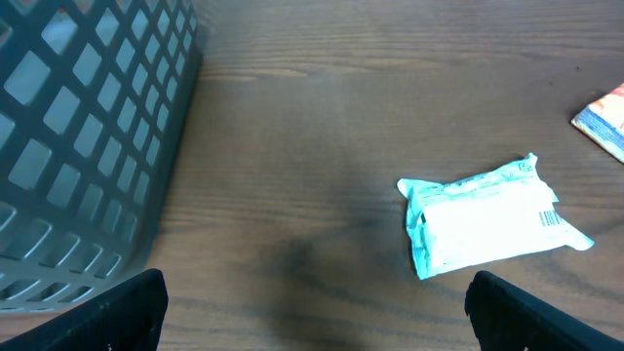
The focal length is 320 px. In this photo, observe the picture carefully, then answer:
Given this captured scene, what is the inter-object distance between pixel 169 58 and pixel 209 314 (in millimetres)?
226

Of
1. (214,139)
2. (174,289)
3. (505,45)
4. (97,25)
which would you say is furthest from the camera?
(505,45)

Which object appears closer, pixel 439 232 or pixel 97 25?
pixel 97 25

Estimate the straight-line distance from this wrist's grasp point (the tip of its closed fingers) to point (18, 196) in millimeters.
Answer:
145

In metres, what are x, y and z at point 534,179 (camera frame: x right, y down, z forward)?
(0.173, 0.003, 0.248)

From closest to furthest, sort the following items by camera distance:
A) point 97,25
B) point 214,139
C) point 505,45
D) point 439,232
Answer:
point 97,25 → point 439,232 → point 214,139 → point 505,45

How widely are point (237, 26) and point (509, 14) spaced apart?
346mm

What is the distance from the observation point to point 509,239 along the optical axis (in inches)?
9.26

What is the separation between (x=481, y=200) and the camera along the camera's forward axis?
0.795ft

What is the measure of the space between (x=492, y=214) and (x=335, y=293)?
13.4 centimetres

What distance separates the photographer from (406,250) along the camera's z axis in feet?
0.841

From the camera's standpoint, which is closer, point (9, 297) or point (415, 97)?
point (9, 297)

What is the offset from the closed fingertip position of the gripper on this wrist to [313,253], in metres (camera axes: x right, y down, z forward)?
(-0.001, 0.031, 0.167)

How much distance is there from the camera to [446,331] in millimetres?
226

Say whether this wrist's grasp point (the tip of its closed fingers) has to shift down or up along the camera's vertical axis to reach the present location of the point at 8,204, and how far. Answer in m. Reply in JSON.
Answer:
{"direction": "up", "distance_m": 0.021}

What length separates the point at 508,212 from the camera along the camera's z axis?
0.238 metres

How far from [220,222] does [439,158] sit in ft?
0.685

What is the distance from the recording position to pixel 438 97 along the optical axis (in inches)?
13.02

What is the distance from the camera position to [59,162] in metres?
0.166

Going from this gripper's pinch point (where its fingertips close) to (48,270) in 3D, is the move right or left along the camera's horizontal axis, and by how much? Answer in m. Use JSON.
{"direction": "left", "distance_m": 0.138}

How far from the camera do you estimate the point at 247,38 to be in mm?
411

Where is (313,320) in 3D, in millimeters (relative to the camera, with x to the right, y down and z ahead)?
(-1, 109, 237)

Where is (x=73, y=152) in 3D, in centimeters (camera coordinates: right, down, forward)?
(-13.5, -1.3, 17.6)

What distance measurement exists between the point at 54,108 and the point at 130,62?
8.0 cm

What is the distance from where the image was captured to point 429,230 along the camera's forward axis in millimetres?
240

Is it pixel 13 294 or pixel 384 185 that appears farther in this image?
pixel 384 185
